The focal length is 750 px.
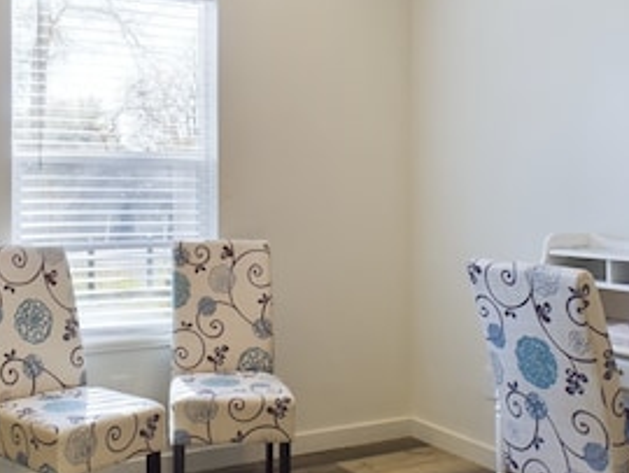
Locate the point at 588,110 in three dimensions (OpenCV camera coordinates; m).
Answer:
(1.04, -0.49, 3.02)

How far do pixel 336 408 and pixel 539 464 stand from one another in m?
1.49

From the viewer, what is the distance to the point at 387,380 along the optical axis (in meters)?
3.83

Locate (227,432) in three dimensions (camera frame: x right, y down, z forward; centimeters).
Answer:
(-33, 71, 269)

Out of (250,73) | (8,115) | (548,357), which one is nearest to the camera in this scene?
(548,357)

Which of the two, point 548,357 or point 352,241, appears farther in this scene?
point 352,241

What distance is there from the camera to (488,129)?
3455 mm

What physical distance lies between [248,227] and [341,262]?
1.77 feet

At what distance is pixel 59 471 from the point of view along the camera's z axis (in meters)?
2.27

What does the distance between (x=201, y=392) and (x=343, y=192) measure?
1.35 metres

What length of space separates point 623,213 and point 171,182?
180 cm

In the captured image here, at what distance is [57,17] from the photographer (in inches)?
115

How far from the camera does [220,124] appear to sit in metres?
3.29

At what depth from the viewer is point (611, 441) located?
6.84 ft

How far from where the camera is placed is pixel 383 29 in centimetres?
378

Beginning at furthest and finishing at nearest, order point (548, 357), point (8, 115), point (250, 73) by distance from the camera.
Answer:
point (250, 73)
point (8, 115)
point (548, 357)

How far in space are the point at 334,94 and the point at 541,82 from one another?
0.94 meters

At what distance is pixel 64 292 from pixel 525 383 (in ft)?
5.47

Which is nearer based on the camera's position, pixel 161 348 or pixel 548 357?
pixel 548 357

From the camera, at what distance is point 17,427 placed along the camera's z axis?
2.38m

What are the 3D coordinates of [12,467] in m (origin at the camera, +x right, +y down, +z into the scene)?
(-1.19, 0.91, 2.82)

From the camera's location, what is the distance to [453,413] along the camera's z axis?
364 centimetres

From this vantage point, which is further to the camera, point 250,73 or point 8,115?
point 250,73
